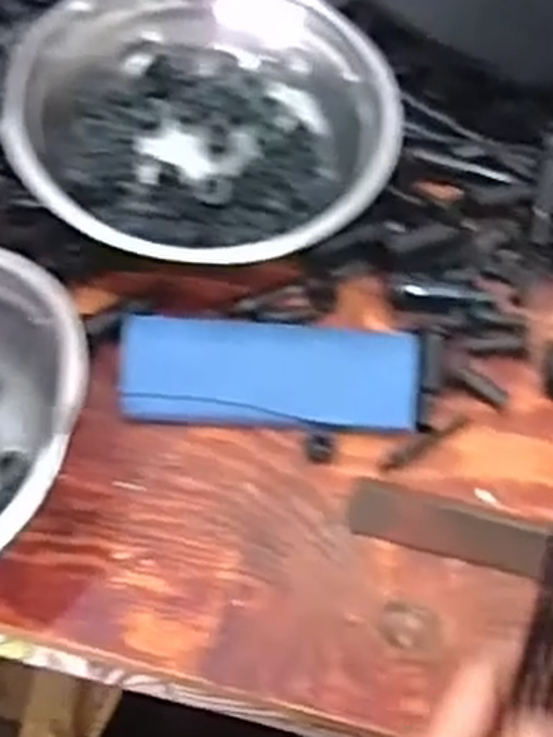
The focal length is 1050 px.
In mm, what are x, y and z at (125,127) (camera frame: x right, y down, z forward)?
(-94, -150, 681)

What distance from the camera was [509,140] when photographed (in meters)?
0.74

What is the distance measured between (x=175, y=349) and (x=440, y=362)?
0.506ft

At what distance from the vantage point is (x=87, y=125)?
26.36 inches

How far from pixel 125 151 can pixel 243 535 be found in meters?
0.26

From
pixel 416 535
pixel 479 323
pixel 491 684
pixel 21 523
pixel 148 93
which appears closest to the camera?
pixel 491 684

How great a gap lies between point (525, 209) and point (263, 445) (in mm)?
229

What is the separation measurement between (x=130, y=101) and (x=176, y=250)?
14.0 centimetres

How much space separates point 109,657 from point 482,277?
32.2 cm

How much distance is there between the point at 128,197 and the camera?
0.64m

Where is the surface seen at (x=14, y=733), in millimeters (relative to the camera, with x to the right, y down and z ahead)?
(-319, 443, 1250)

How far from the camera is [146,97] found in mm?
694

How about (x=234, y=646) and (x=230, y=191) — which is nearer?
(x=234, y=646)

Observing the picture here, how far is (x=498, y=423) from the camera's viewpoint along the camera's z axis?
602mm

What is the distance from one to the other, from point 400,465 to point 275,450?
0.07 meters

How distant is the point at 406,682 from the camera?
50.4 cm

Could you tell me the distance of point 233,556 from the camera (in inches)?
21.63

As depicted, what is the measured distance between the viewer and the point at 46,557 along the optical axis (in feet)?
1.78

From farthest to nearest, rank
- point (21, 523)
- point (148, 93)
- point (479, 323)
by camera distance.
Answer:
point (148, 93) > point (479, 323) > point (21, 523)

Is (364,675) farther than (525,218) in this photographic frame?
No

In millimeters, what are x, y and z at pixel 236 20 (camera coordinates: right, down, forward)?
(-24, -206, 650)

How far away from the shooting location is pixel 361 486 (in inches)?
22.05

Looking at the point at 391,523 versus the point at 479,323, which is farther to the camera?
the point at 479,323
